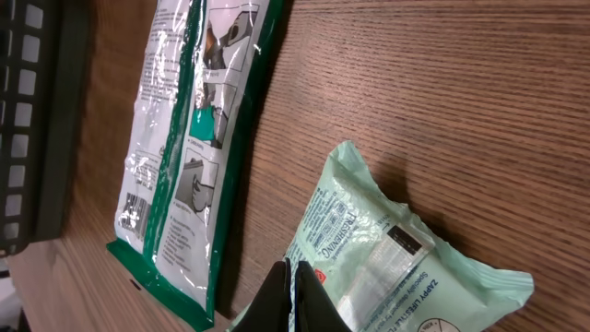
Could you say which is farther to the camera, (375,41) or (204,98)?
(204,98)

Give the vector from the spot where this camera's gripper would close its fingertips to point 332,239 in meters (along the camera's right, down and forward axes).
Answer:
(0.015, -0.007, 0.018)

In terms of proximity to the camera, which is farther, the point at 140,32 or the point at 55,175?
the point at 55,175

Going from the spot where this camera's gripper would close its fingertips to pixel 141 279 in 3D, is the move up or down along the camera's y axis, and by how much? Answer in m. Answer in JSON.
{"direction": "down", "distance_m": 0.054}

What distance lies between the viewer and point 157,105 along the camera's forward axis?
23.2 centimetres

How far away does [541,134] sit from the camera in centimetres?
10.4

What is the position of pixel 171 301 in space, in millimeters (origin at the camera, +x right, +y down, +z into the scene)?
(-85, 95, 209)

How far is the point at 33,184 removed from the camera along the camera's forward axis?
0.360 m

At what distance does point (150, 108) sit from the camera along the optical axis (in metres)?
0.236

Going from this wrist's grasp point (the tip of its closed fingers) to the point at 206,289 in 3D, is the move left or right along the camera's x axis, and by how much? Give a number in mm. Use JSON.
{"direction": "left", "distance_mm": 55}

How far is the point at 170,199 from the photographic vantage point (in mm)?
222

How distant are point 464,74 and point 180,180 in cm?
18.5

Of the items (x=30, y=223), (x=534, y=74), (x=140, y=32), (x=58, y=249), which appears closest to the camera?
(x=534, y=74)

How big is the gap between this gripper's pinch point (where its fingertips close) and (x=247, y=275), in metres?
0.102

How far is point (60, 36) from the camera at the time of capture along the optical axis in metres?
0.337

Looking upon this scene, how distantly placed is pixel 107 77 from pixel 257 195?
0.255m

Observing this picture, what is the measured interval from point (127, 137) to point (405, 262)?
0.282 metres

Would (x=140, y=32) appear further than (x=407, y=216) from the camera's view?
Yes

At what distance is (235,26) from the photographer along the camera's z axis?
180 mm

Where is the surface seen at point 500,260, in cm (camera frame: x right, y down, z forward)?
(7.7, 3.5, 11.0)

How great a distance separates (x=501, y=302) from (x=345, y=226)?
55 millimetres

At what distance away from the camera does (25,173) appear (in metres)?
0.349

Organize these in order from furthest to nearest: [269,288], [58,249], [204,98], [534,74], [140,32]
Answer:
[58,249] > [140,32] > [204,98] > [534,74] > [269,288]

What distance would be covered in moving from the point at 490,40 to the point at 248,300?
0.183 m

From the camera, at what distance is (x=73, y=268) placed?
0.370m

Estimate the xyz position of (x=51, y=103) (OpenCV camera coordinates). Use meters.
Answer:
(-0.285, -0.073, 0.350)
